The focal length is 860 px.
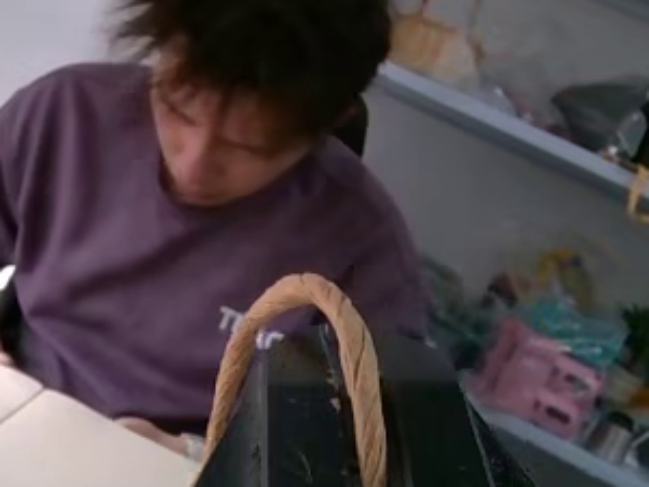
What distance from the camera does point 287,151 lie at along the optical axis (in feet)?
2.488

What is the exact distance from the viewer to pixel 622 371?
1602 mm

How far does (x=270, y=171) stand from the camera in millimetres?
778

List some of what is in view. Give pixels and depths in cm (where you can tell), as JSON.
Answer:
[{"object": "purple shirt", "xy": [188, 235], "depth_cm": 86.6}, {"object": "cord handle", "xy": [305, 289]}]

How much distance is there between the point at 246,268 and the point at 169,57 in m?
0.246

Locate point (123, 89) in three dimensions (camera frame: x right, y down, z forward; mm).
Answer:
(-211, -162, 888)

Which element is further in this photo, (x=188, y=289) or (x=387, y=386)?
(x=188, y=289)

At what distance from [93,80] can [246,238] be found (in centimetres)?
23.4

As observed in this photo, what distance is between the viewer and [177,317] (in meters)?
0.876

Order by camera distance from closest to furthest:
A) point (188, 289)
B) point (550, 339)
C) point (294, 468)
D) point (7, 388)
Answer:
point (294, 468) → point (7, 388) → point (188, 289) → point (550, 339)

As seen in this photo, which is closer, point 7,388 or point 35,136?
point 7,388

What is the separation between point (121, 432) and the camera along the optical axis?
2.205 ft

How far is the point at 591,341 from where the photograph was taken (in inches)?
60.52

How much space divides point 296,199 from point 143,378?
249 millimetres

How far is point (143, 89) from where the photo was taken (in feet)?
2.909

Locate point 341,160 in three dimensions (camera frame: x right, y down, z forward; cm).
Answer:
(1.7, -8.6, 90.1)

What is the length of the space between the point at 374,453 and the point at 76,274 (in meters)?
0.856

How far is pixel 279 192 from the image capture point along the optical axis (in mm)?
867
